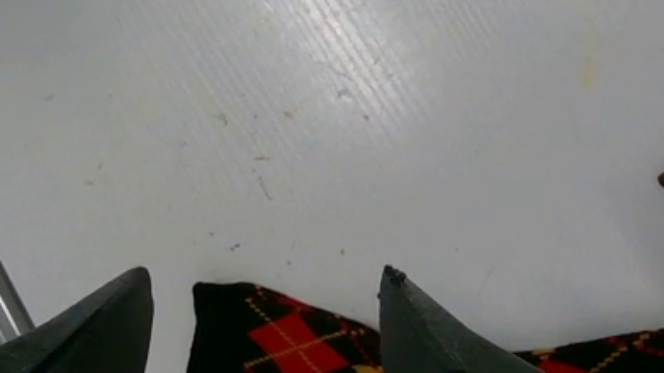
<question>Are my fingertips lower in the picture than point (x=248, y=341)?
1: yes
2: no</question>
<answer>2</answer>
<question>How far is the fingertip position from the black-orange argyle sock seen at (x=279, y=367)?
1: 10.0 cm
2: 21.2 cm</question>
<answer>2</answer>
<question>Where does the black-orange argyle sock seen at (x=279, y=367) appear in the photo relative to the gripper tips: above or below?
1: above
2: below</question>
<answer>2</answer>
